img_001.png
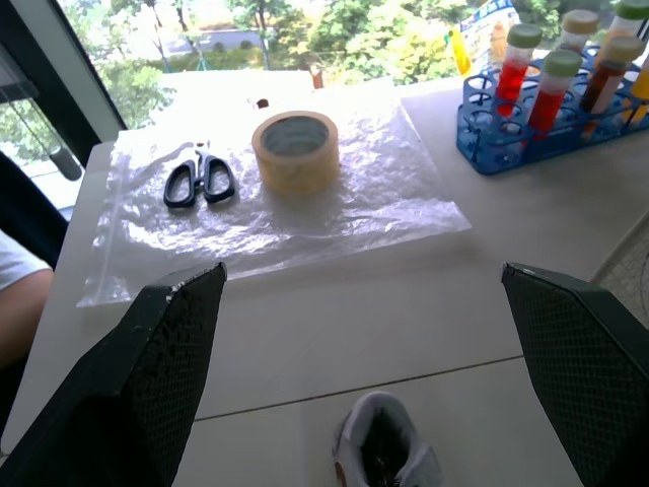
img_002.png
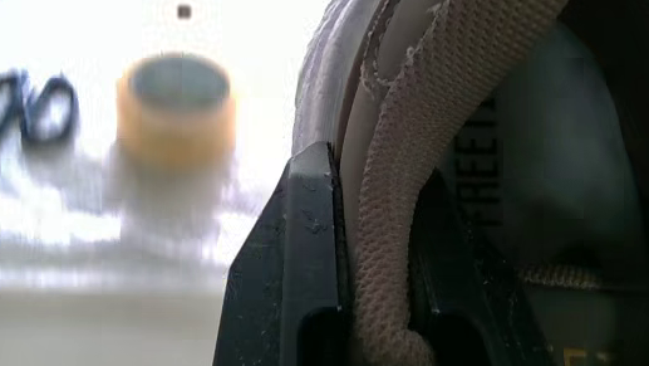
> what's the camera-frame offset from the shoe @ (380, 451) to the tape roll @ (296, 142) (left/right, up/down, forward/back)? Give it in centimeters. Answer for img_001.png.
left: 6.8 centimeters, up: 24.0 centimeters, forward: 22.6 centimeters
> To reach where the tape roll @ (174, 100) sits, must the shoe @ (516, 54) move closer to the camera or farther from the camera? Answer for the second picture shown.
farther
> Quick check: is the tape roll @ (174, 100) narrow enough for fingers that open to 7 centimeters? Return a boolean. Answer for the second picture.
false
